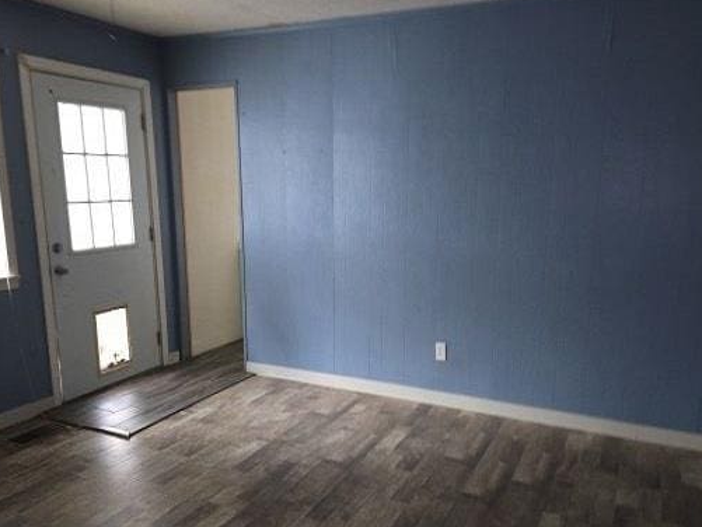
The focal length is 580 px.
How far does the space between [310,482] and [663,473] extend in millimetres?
1823

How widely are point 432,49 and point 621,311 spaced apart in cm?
192

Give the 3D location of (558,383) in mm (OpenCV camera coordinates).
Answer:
(1263, 730, 3438)

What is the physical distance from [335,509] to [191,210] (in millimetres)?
2967

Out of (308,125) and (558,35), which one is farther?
(308,125)

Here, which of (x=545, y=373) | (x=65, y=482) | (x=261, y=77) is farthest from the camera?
(x=261, y=77)

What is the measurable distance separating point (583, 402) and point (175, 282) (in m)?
3.21

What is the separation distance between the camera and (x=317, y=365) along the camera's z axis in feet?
13.9

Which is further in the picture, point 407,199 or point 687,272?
point 407,199

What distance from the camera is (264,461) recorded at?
311 centimetres

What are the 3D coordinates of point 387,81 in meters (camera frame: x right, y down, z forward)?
(0.23, -1.15, 3.70)

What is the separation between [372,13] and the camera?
143 inches

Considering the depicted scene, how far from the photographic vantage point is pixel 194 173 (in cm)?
482

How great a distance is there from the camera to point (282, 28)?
3998 mm

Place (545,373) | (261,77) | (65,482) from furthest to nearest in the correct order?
(261,77) > (545,373) > (65,482)

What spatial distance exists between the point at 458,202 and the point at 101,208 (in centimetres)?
248

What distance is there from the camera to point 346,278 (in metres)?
4.02

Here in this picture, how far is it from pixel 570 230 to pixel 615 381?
92 cm

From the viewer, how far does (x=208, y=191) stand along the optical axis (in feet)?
16.4

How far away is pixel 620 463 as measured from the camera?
3.00 meters

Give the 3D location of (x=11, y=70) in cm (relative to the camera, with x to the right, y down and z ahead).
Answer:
(-198, -112, 351)

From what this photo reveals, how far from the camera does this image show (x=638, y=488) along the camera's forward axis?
2750mm
